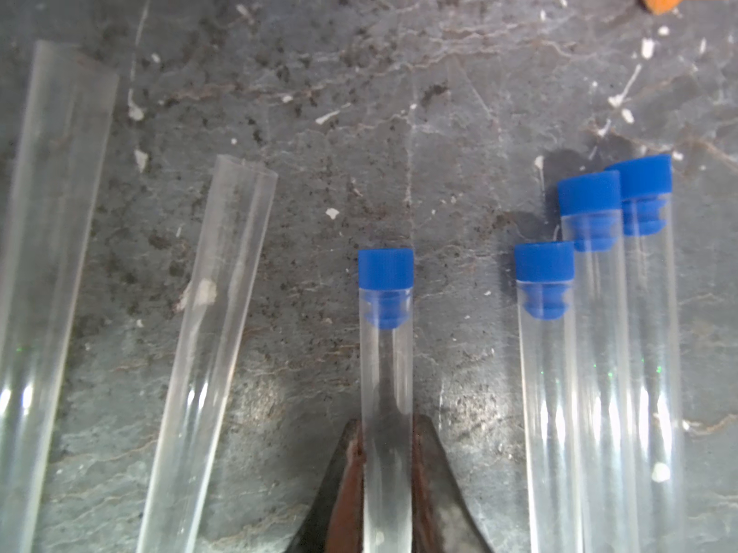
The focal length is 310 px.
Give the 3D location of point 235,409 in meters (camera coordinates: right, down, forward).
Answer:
(-0.041, 0.038, 0.100)

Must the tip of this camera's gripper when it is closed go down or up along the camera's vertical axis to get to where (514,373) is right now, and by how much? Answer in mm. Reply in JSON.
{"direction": "up", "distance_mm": 17}

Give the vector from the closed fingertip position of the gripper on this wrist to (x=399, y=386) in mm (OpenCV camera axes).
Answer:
(3, -15, 0)

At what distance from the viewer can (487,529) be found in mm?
104

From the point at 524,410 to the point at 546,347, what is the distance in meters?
0.021

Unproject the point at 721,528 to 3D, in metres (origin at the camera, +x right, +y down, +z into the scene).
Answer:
(0.126, 0.085, 0.106)

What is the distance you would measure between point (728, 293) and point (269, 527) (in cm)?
16.9

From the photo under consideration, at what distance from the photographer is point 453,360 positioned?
0.099 meters

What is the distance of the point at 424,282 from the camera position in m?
0.096

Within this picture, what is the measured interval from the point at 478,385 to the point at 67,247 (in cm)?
12.8

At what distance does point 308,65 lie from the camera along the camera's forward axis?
0.090 m

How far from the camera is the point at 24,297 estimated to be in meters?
0.095

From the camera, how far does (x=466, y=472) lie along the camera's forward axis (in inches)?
4.03

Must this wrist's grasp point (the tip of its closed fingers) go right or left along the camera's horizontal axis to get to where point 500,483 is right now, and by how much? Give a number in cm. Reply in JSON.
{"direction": "right", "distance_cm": 3.7}

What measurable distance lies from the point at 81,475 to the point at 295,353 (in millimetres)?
72

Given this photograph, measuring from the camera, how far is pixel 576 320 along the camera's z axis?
3.81 inches

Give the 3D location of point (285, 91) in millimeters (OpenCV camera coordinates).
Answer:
(-24, -51, 91)

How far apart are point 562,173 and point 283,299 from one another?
0.095m

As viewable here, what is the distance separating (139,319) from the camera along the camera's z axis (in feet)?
0.317

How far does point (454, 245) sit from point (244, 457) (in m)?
0.090

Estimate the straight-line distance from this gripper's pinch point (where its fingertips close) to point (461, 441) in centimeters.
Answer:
2.5

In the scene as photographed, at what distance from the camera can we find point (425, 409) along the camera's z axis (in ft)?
0.328
